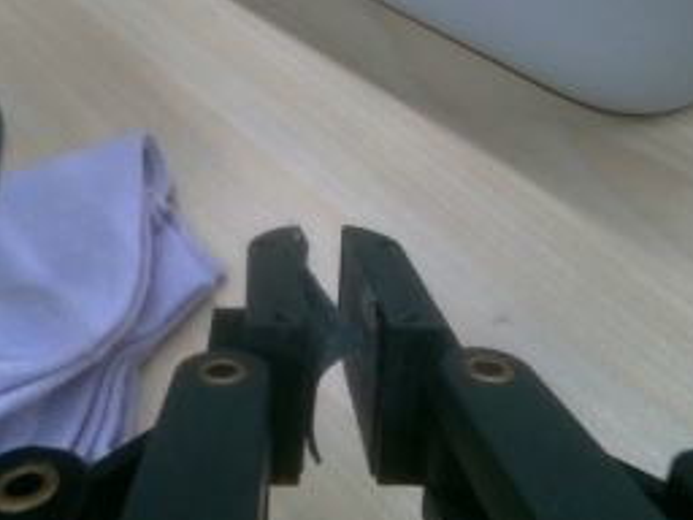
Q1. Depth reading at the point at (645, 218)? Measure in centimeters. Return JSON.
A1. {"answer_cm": 16.8}

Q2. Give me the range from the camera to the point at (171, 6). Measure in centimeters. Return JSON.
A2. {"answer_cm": 22.2}

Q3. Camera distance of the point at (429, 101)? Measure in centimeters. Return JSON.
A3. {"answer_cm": 19.0}

